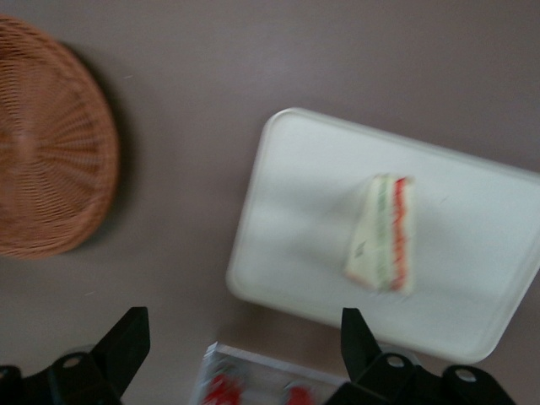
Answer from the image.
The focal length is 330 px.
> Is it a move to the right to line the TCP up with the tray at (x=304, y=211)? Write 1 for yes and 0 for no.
1
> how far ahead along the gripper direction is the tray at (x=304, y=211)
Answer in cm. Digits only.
26.8
